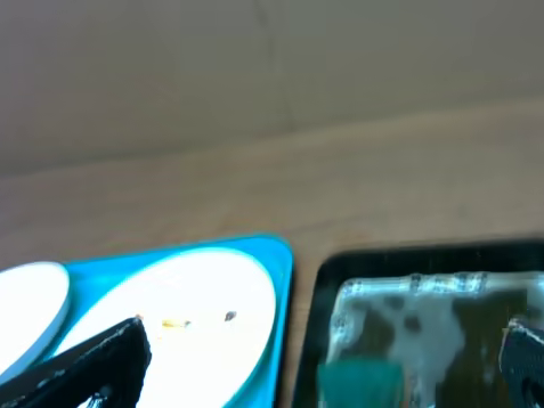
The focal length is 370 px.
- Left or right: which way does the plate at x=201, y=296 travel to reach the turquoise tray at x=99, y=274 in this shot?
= left
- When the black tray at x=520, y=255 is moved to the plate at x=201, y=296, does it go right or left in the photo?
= left
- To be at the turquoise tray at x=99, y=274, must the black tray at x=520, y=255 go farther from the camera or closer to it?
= farther
